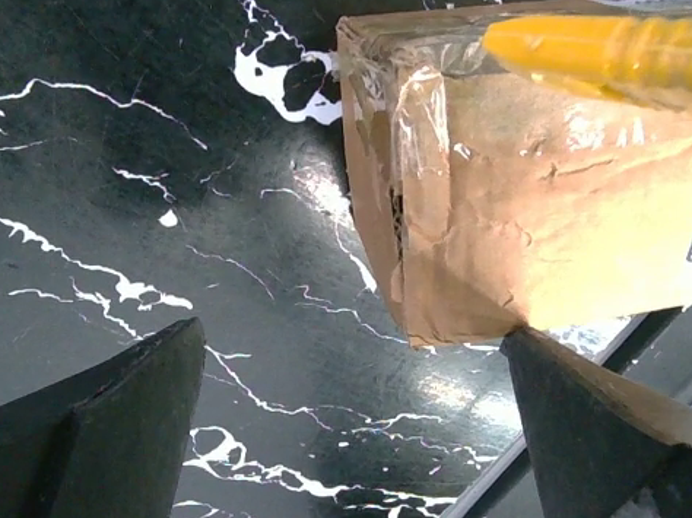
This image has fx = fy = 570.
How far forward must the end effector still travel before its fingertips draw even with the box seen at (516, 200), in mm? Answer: Around 7 millimetres.
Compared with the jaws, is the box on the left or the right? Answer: Right.
